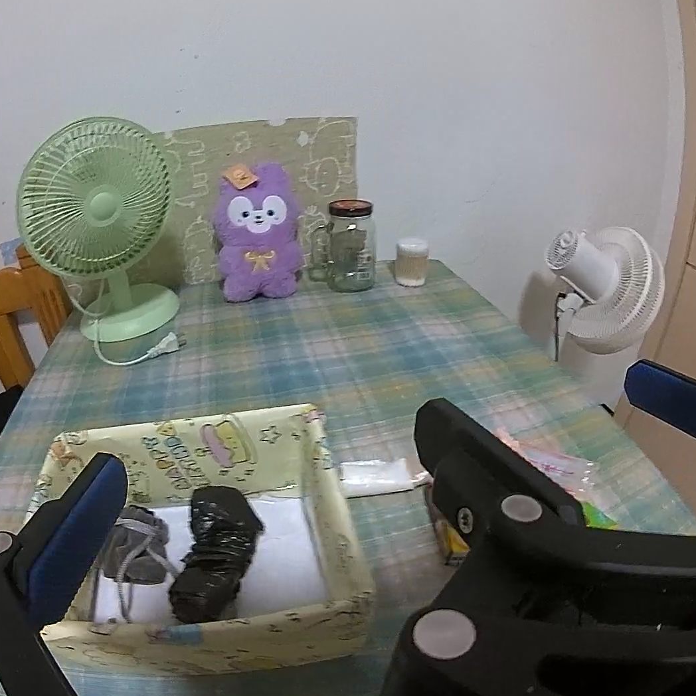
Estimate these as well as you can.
Tapping the green fan at (95,186) on its right side as the camera sees it: will that move the green fan at (95,186) away from the purple plush toy at (261,258)? yes
Which way should I slide the crop box to centre the green fan at (95,186), left or right? left
